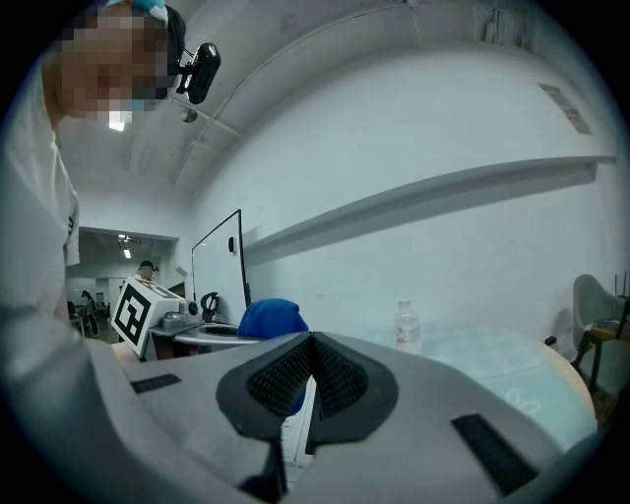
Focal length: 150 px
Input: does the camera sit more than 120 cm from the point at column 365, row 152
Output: nope
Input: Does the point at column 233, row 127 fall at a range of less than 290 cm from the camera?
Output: yep
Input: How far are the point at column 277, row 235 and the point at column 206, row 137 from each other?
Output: ~179.0 cm
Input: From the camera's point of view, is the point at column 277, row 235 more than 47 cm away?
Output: yep
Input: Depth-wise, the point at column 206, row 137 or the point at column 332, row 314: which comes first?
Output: the point at column 332, row 314
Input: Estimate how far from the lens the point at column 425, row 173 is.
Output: ~58.0 cm
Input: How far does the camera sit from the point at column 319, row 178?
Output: ~88.0 cm
